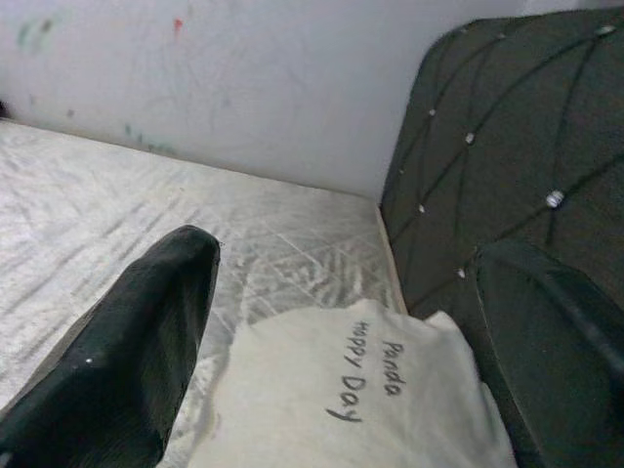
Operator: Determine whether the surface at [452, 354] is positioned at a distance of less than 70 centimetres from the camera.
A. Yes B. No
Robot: A. Yes
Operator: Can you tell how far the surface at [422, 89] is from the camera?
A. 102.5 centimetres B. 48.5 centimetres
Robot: A. 102.5 centimetres
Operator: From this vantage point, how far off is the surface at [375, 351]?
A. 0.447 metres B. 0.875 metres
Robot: A. 0.447 metres
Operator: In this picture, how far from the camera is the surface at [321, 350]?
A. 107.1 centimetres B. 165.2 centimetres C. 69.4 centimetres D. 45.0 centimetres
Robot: D. 45.0 centimetres
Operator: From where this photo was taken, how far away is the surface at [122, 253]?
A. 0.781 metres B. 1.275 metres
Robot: A. 0.781 metres
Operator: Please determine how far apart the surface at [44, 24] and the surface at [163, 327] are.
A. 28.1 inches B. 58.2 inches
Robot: B. 58.2 inches
